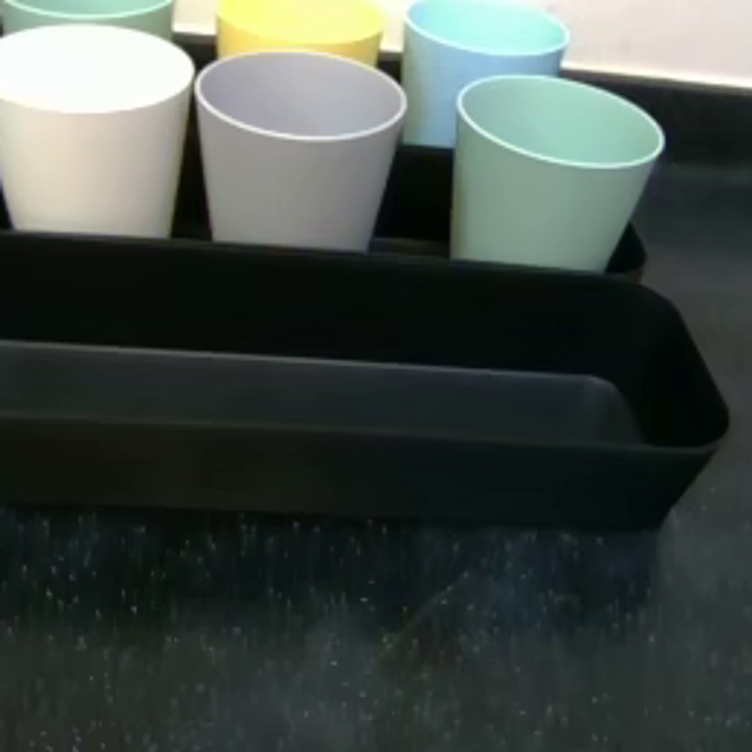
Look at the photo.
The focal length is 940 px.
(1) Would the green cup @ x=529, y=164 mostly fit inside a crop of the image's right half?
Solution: Yes.
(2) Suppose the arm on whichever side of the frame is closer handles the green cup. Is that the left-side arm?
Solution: No.
